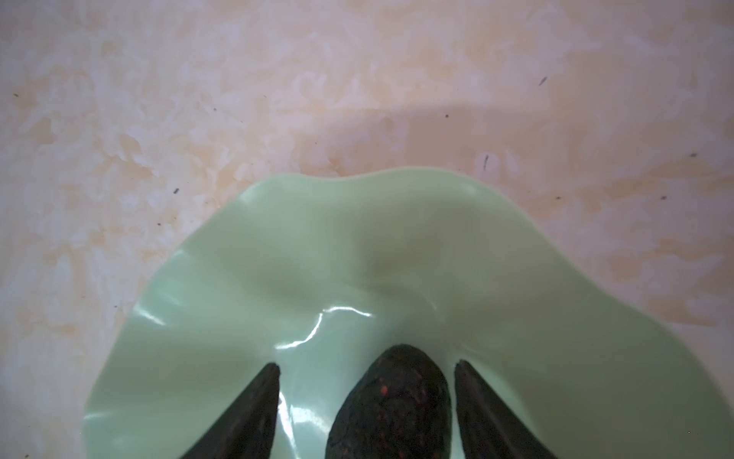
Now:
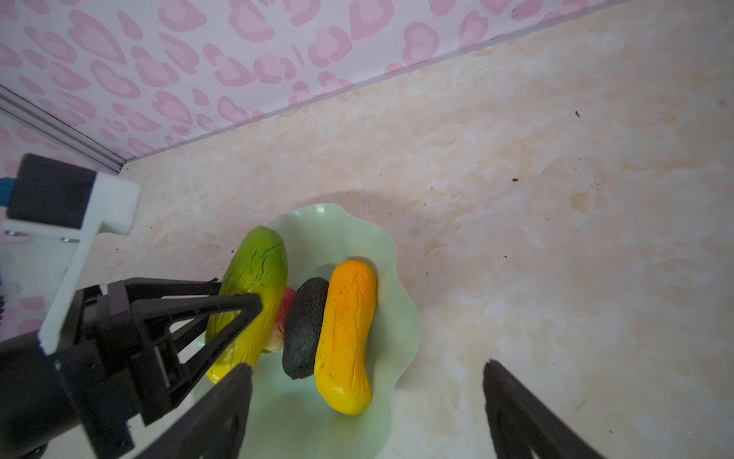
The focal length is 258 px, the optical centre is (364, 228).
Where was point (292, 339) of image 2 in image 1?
out of view
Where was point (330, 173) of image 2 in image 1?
[403, 49]
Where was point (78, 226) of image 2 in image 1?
moved
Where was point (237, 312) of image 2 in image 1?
moved
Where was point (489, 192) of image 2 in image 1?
out of view
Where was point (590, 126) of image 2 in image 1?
out of view
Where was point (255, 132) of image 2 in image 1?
out of view
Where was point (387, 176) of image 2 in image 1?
[560, 93]
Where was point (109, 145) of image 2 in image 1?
out of view
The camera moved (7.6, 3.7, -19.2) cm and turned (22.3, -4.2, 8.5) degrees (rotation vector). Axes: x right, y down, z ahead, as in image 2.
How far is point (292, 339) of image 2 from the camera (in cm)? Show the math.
In image 1: out of view, so can't triangulate
Estimated depth ≈ 24.3 cm
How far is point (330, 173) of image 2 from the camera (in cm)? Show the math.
In image 1: (403, 49)
Lens distortion: small, but non-square pixels can throw off triangulation
Estimated depth ≈ 37.5 cm
